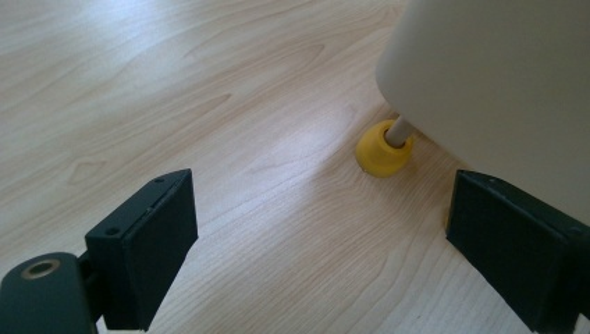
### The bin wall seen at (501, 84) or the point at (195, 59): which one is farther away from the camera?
Comparing how far the bin wall seen at (501, 84) and the point at (195, 59) are from the camera, the farther is the point at (195, 59).

